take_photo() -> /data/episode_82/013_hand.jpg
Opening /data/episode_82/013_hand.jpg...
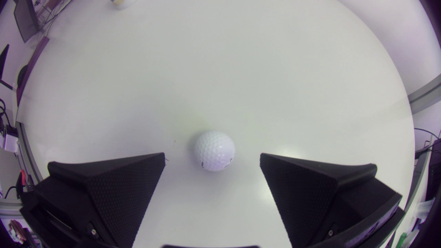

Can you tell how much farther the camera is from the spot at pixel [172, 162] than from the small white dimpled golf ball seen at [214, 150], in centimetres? Approx. 3.7cm.
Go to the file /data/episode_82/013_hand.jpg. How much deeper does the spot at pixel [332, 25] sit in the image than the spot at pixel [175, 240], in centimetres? Approx. 9.1cm.
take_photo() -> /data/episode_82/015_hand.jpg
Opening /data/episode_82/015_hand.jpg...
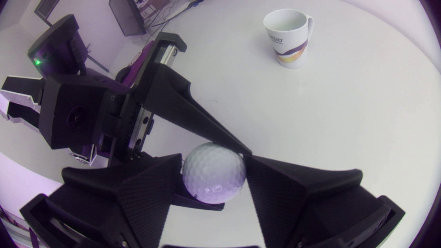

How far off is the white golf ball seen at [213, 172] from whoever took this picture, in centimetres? Approx. 9.6cm.
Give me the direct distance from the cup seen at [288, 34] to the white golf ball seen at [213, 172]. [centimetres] Approx. 23.0cm.
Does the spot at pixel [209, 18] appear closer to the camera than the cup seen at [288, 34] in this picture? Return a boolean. False
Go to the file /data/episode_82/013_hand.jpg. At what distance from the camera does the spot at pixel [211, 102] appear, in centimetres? Approx. 20.5cm.
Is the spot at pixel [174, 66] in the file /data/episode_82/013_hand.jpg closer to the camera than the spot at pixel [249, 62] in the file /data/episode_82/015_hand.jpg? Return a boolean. True
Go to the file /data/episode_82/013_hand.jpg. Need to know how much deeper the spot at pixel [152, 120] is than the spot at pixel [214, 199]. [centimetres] Approx. 2.9cm.
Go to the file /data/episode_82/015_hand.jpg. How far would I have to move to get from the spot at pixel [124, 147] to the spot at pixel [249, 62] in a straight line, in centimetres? Approx. 31.8cm.
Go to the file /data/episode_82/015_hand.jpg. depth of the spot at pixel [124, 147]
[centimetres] Approx. 10.9cm.
